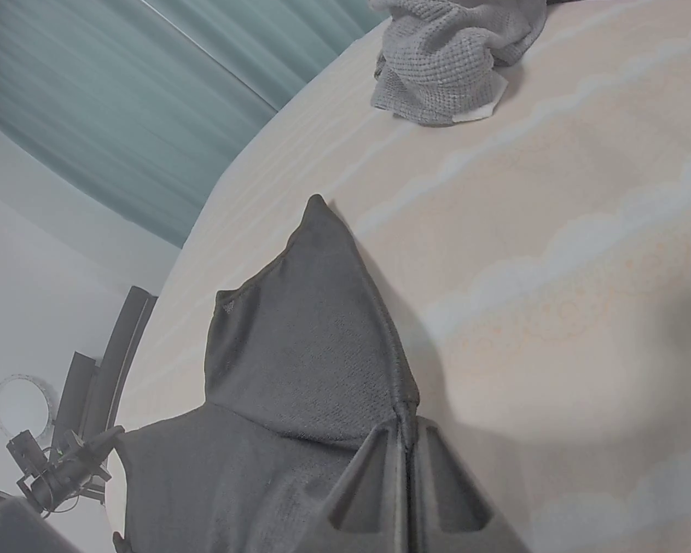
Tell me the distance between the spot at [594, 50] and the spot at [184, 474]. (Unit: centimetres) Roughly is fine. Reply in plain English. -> 41 cm or so.
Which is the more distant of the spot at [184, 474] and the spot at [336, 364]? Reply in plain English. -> My answer is the spot at [184, 474].
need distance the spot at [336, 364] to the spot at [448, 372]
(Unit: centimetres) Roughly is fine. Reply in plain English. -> Roughly 5 cm.
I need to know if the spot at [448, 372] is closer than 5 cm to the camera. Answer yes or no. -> No.
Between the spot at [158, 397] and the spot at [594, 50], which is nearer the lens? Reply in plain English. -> the spot at [594, 50]
